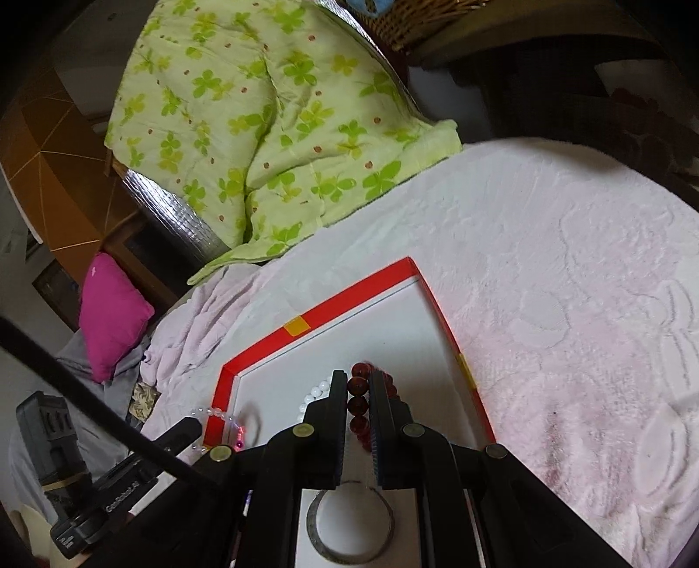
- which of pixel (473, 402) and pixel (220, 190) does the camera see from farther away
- Pixel (220, 190)
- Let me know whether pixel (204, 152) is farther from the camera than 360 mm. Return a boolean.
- True
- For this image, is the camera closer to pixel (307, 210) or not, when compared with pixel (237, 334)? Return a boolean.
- False
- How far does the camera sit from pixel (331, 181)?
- Approximately 597 mm
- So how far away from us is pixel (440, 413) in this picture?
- Approximately 157 mm
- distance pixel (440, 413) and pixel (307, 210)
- Approximately 553 mm
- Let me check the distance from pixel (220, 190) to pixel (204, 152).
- Approximately 146 mm
